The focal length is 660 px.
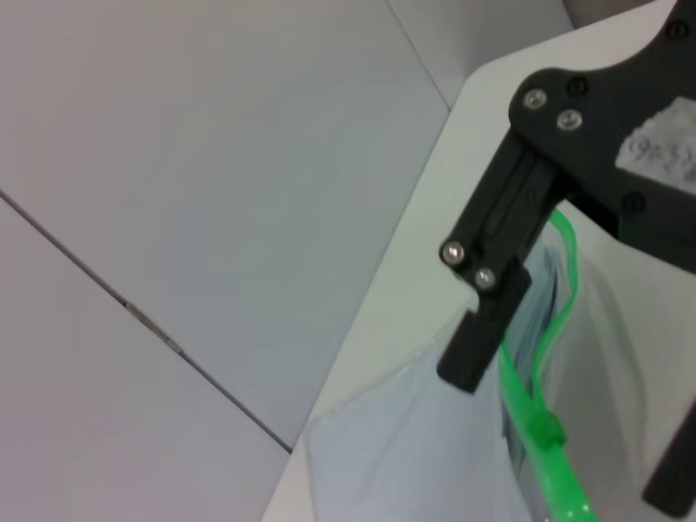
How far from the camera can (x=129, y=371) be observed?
1.240 feet

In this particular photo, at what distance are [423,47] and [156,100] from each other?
327 millimetres

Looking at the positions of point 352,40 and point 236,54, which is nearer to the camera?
point 236,54

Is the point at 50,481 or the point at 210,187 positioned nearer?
the point at 50,481

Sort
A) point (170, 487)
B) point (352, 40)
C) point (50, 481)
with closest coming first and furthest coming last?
1. point (50, 481)
2. point (170, 487)
3. point (352, 40)

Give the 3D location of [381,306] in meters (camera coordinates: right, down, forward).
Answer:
(0.032, 0.033, 0.518)

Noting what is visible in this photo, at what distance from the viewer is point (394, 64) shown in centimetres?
60.8

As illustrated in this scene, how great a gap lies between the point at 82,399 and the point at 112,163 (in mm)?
133

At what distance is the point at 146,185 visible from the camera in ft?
1.305

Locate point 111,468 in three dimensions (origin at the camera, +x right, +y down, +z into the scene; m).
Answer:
(-0.125, 0.111, 0.364)

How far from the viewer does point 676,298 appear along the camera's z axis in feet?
1.169

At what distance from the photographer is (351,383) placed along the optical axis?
47.4 cm

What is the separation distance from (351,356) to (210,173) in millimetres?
171

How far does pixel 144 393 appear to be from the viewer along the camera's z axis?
0.384 m

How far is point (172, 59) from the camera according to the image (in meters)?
0.420

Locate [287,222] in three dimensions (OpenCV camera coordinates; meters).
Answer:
(-0.039, -0.030, 0.484)

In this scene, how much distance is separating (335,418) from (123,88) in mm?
251

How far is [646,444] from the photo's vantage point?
31.0 centimetres

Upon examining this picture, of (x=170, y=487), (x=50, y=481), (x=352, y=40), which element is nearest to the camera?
(x=50, y=481)

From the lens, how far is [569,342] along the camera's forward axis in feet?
1.247

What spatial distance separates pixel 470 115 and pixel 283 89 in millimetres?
230

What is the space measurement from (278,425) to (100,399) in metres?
0.135

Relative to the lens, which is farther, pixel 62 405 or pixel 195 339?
pixel 195 339
